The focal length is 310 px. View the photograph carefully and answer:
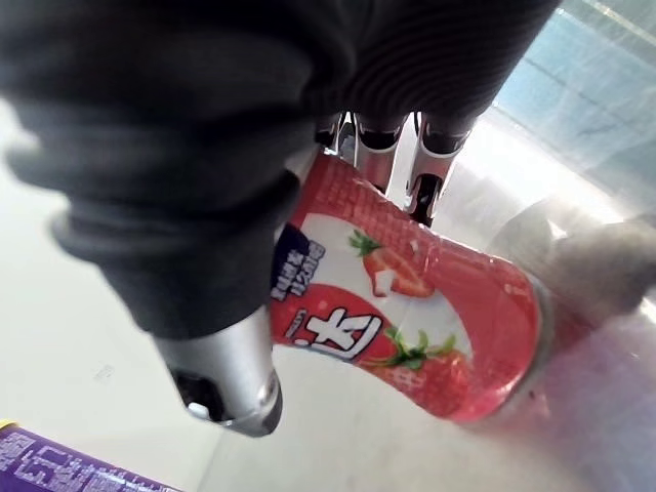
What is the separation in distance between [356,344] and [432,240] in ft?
0.14

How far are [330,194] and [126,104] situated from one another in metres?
0.06

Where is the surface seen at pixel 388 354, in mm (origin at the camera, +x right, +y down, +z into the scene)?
(22, 31, 98)

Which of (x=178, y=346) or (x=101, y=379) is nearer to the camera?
(x=178, y=346)

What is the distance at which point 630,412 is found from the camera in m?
0.17

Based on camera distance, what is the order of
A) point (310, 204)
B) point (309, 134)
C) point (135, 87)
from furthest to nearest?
point (310, 204) → point (309, 134) → point (135, 87)

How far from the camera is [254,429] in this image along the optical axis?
0.08 metres

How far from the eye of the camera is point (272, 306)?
0.09 m

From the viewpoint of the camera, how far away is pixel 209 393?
0.245 ft

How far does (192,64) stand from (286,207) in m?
0.03

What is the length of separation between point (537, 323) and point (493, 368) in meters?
0.02

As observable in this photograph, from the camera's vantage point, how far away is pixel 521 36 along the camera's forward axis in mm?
62

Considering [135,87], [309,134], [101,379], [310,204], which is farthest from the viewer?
[101,379]

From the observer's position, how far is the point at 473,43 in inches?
2.46

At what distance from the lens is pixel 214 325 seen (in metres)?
0.07

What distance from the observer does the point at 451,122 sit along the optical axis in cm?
10.5

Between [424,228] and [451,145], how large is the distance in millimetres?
42

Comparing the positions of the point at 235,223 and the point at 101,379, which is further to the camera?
the point at 101,379

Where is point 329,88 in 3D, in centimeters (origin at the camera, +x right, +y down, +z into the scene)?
(0.2, -3.3, 6.2)

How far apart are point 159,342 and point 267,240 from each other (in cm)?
3.4

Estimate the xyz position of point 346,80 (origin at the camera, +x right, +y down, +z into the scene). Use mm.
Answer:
(6, -36, 64)

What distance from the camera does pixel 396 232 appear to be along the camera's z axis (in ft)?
0.31

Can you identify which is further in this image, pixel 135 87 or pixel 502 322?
pixel 502 322
